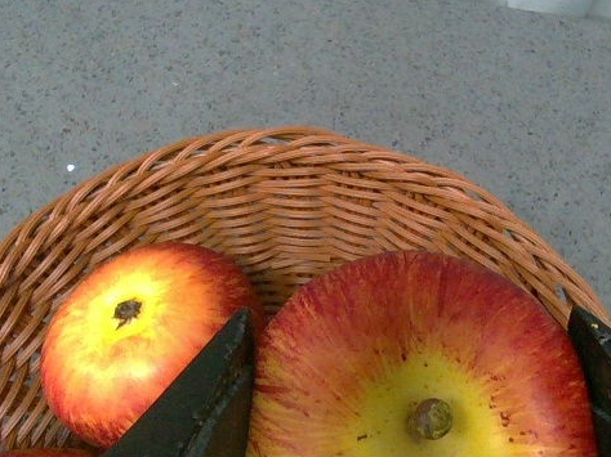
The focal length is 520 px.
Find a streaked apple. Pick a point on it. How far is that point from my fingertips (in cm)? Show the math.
Where the fingertips would meet: at (400, 317), depth ≈ 10.2 cm
Streaked apple: at (420, 385), depth ≈ 8.3 cm
Ahead = object depth − fingertip depth = 8.3 − 10.2 = -1.9 cm
Right of the fingertips ≈ 0.2 cm
Down from the fingertips ≈ 0.7 cm
Total distance = √(ahead² + right² + down²) = √((-1.9)² + 0.2² + 0.7²) = 2.0 cm
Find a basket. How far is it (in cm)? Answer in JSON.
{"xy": [294, 201], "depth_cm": 21.9}
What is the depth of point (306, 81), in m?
0.32
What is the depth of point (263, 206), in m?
0.22
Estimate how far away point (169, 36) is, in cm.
33.1
